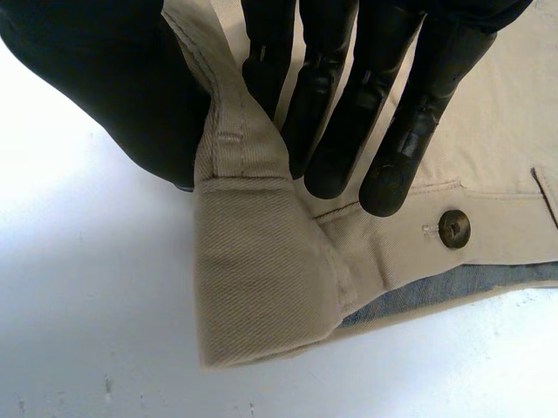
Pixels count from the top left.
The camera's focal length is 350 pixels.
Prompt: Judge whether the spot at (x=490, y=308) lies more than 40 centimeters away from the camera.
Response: No

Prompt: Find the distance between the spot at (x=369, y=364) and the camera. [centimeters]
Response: 13.8 centimeters, roughly.

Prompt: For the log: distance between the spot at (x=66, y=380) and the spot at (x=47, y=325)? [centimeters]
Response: Best guess: 1.8 centimeters.

